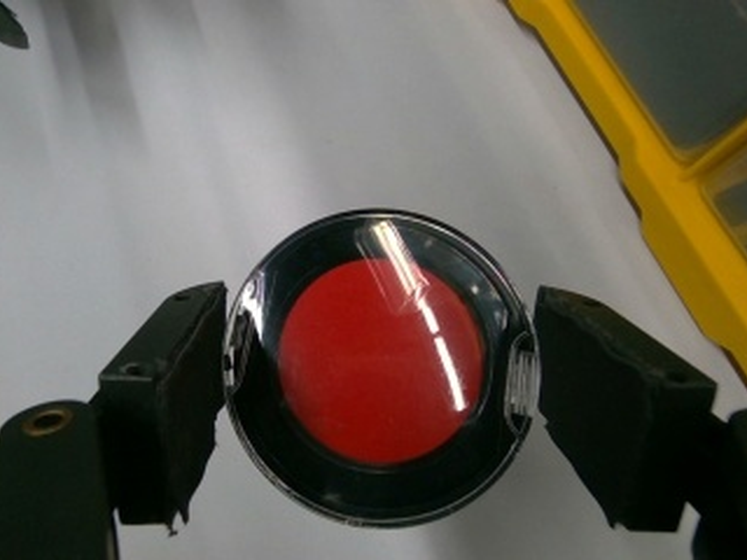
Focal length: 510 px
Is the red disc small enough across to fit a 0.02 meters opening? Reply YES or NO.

NO.

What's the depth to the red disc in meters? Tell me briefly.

The camera is separated from the red disc by 0.083 meters.

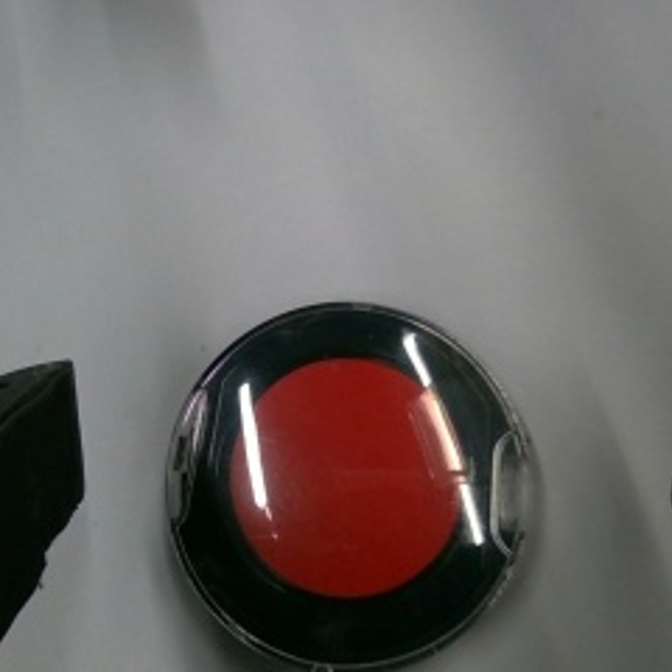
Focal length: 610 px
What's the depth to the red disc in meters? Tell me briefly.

The camera is separated from the red disc by 0.102 meters.

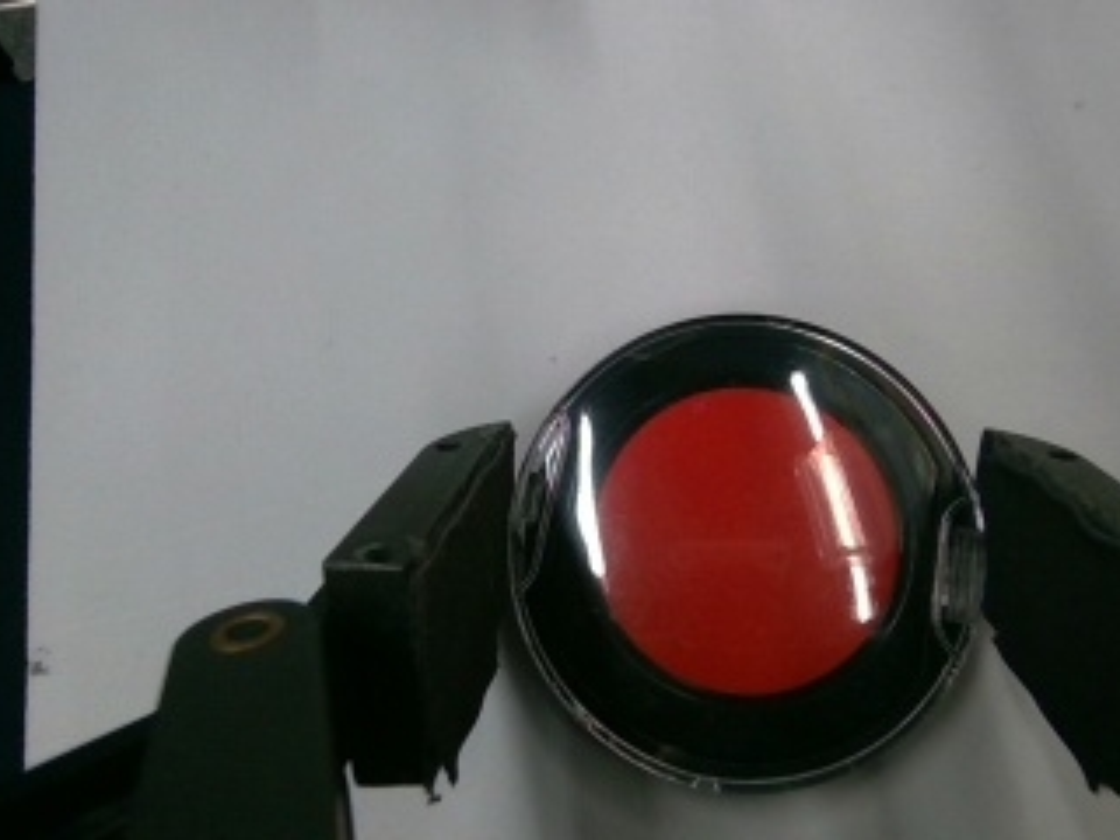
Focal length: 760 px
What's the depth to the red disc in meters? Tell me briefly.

The camera is separated from the red disc by 0.086 meters.

